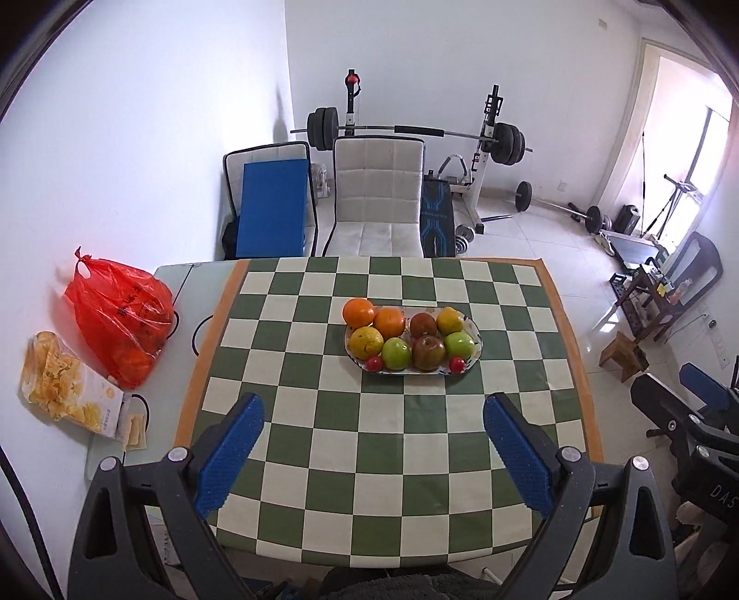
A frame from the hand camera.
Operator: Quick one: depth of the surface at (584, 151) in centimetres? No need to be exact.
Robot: 174 centimetres.
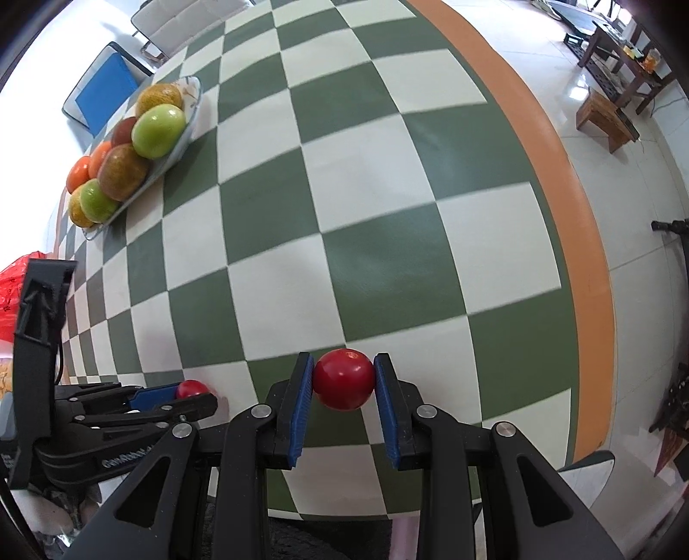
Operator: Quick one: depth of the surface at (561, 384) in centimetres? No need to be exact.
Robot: 13 centimetres.
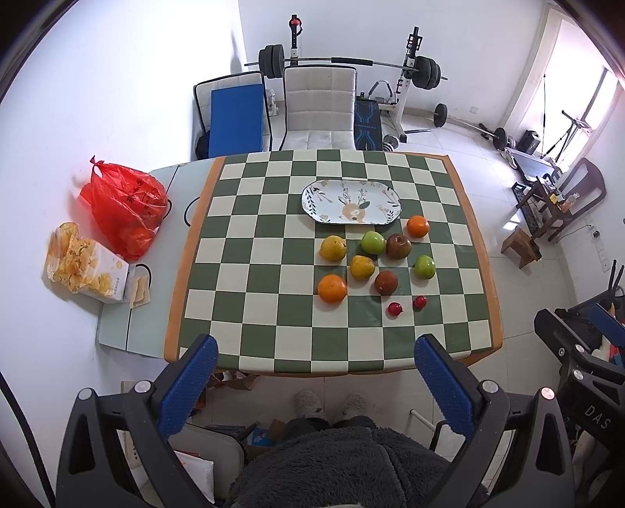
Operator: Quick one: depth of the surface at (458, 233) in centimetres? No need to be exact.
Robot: 62 centimetres.
